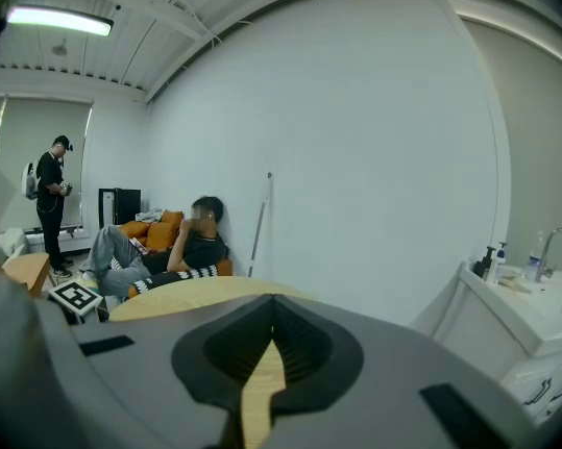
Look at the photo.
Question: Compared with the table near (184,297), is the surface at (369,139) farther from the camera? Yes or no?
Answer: yes

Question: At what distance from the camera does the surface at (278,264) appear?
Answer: 883 mm

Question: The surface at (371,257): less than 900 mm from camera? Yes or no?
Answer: yes

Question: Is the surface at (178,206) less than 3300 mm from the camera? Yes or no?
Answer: yes

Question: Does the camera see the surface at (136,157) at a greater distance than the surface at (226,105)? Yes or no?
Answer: yes

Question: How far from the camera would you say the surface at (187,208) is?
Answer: 1323 mm

